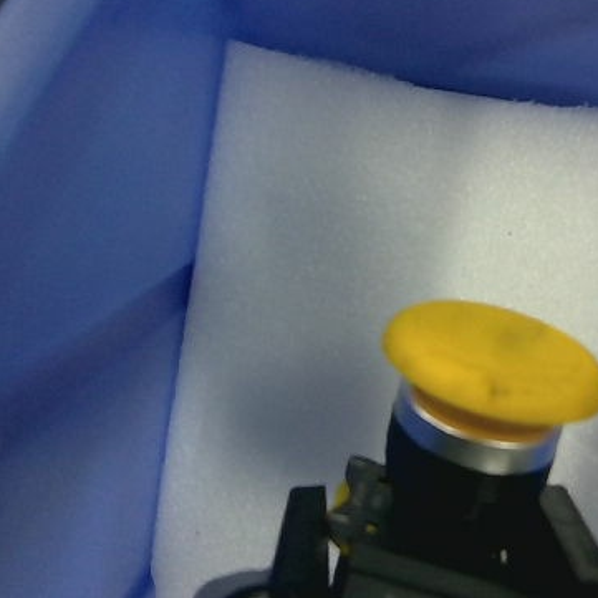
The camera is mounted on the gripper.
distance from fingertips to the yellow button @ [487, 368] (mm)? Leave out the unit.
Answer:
43
